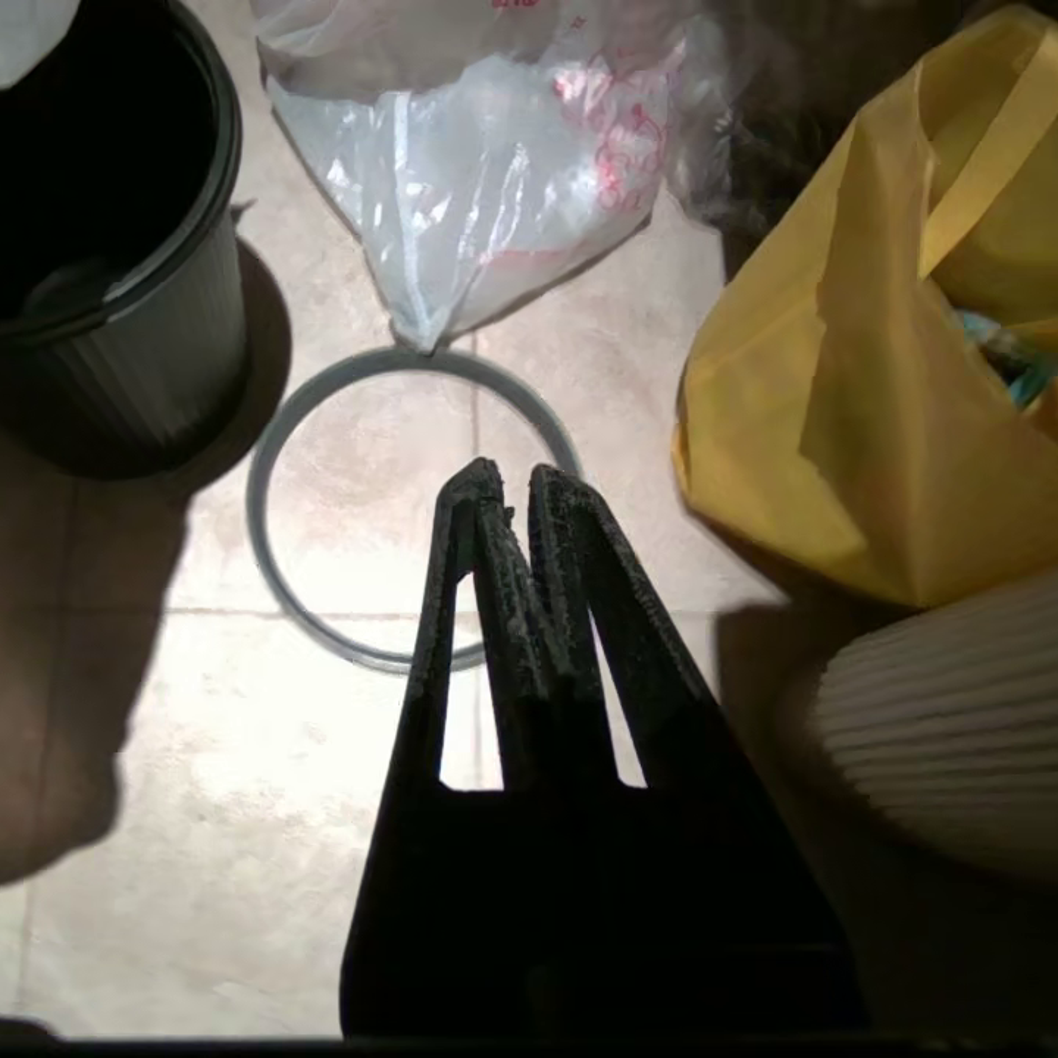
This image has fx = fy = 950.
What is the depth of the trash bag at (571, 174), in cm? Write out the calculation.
True size ≈ 33.7 cm
Edges: (313, 174), (725, 174)
Apparent size = 725 - 313 = 412 px
Depth = focal length · true size / apparent size = 950 · 33.7 / 412 = 77.7 cm
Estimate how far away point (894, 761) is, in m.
0.526
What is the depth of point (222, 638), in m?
0.673
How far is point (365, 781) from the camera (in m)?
0.652
